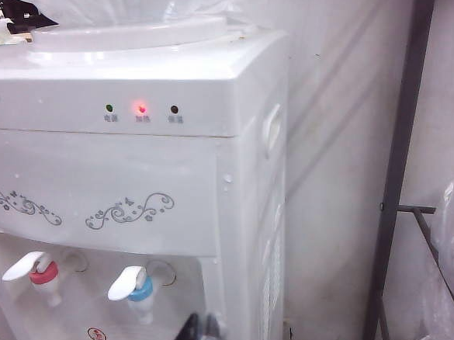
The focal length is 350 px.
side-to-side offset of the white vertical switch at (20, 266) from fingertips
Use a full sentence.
Lining my fingers up with the white vertical switch at (20, 266) takes a sideways move of 181 mm left.
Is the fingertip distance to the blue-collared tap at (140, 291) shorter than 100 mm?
Nope.
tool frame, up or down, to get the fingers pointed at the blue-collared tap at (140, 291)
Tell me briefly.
It's down.
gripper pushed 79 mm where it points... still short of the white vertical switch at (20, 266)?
Yep.
